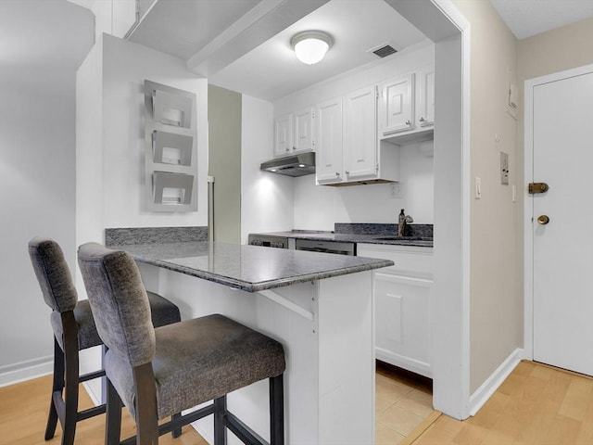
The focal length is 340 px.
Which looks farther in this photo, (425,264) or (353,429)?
(425,264)

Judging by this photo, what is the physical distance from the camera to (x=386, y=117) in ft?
8.97

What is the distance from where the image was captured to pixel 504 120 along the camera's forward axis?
2.26 meters

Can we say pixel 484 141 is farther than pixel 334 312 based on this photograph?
Yes

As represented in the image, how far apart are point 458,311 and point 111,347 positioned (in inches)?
60.9

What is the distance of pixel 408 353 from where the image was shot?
224 cm

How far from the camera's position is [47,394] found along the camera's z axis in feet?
6.72

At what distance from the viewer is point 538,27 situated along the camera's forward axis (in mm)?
2322

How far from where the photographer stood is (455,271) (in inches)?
68.1

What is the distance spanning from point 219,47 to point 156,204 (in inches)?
36.0

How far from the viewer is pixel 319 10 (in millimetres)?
2100

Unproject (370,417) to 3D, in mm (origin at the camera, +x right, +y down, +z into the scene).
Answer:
(261, 691, 1205)

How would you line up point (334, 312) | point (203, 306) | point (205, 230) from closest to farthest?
point (334, 312) < point (203, 306) < point (205, 230)

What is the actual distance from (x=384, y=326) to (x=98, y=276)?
6.56 feet

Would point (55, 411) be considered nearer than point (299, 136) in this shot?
Yes

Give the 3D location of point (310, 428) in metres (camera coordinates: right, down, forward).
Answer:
(0.04, 0.62, 1.03)

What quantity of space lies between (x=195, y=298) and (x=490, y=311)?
5.60 feet

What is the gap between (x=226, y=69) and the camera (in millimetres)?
2971

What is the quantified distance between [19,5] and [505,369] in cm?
394

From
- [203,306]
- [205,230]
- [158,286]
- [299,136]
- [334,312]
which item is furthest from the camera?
[299,136]

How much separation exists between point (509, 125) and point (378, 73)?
3.56 ft

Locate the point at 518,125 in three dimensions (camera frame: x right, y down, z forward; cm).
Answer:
(163, -71, 249)

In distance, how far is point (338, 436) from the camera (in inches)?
42.1
